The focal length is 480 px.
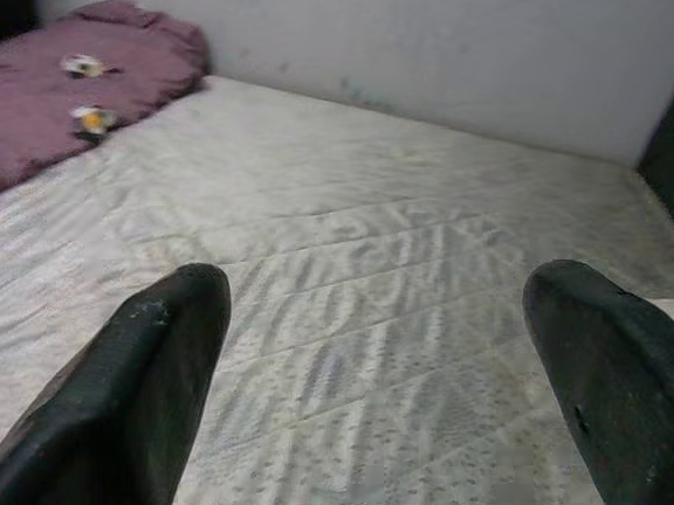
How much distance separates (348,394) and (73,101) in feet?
3.031

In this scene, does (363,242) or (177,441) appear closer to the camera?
(177,441)

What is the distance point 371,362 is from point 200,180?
51.9 centimetres

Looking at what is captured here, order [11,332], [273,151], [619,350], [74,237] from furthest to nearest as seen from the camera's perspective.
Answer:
[273,151] > [74,237] > [11,332] > [619,350]

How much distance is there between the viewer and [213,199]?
86.2cm

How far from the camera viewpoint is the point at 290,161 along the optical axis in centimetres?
102.0

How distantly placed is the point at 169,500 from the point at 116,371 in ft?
0.091

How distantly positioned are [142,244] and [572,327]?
2.399 ft

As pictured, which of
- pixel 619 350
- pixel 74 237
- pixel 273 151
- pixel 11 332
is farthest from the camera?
pixel 273 151

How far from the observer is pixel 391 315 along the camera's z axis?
0.668 meters

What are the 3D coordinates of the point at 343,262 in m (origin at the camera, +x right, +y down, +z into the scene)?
(0.010, 0.016, 0.754)

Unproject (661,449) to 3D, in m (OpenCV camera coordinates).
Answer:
(0.042, 0.026, 0.060)

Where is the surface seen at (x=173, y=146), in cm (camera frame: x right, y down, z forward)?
(-34.5, -22.4, 101.4)

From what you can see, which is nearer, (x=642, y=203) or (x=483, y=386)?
(x=483, y=386)

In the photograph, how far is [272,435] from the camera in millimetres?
495

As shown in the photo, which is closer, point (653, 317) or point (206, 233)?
point (653, 317)

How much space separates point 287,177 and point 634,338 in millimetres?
923

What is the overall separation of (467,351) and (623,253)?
1.542ft

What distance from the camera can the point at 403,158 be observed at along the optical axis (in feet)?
3.655

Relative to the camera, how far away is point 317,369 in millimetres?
571

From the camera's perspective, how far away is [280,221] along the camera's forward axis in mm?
827

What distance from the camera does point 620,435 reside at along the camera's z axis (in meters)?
0.068

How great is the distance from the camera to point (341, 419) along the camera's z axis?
0.521m
